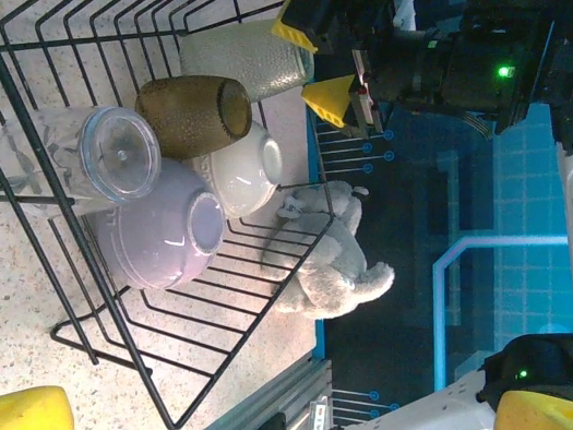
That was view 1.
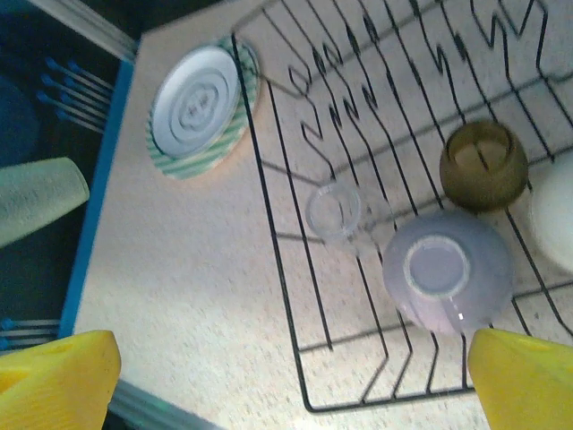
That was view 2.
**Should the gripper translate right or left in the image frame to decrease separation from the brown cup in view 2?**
Right.

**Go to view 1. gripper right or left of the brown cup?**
Right.

